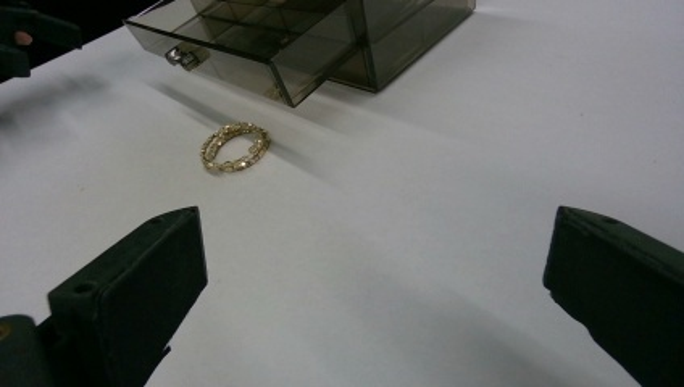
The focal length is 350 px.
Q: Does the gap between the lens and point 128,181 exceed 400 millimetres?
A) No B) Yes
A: A
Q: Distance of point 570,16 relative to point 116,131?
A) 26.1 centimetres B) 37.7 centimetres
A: B
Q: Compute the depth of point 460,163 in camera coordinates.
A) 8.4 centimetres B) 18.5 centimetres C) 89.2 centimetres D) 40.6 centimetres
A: B
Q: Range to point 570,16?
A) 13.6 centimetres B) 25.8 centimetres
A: B
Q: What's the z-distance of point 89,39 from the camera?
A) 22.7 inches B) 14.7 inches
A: A
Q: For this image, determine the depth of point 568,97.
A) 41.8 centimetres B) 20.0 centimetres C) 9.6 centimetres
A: B
